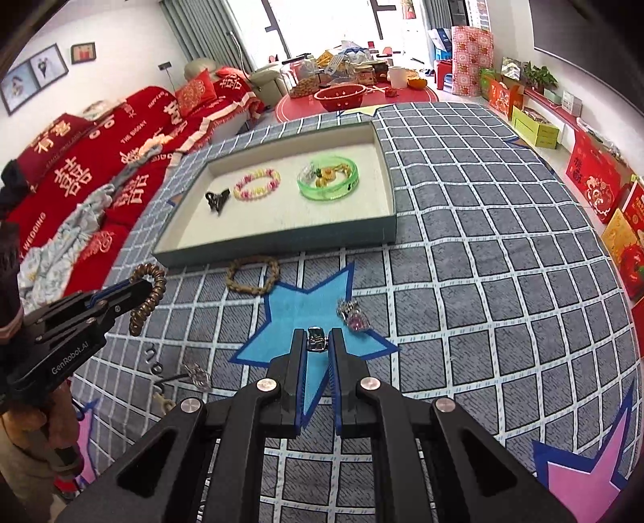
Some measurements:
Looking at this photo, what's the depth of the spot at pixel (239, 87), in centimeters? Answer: 161.7 centimeters
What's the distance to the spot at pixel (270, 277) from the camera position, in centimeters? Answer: 22.6 centimeters
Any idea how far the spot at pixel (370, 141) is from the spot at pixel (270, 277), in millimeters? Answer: 255 millimeters
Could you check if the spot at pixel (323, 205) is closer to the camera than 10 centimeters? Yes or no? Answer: No
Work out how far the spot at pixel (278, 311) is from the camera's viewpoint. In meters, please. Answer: 0.213 meters
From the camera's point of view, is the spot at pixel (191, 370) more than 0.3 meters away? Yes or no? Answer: No
